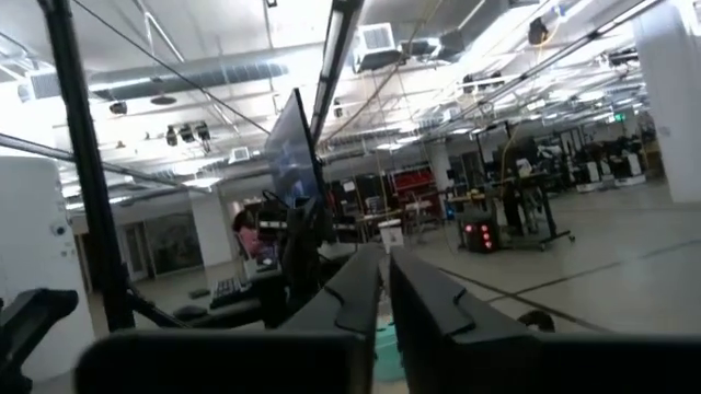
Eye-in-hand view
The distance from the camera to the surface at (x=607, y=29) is 4.38 metres.
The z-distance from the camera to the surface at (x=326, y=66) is 2.88 metres.
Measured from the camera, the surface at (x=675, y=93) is 4.55 metres away.
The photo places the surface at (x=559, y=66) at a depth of 5.45 metres.
